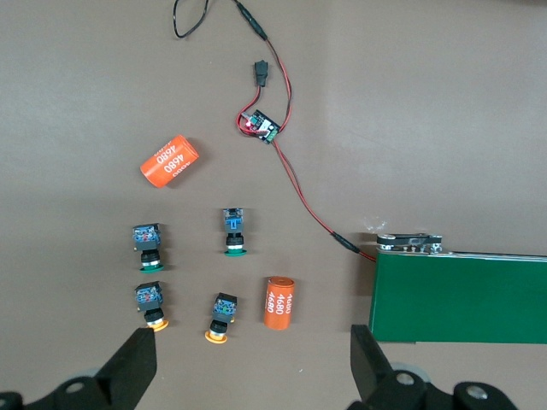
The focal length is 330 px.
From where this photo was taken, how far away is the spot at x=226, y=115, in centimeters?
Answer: Its depth is about 54.2 cm.
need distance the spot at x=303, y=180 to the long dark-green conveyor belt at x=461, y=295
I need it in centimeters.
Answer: Somewhere around 32.3 cm.
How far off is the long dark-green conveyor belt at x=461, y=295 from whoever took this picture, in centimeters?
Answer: The depth is 54.2 cm.
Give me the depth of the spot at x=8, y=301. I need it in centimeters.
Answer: Around 55.5 cm.
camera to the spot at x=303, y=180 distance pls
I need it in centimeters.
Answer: Its depth is about 56.6 cm.
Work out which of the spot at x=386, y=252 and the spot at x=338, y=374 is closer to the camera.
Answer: Going with the spot at x=386, y=252.
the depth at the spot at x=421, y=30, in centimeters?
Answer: That's 54.4 cm.
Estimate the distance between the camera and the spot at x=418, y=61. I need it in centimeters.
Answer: Looks like 55.1 cm.
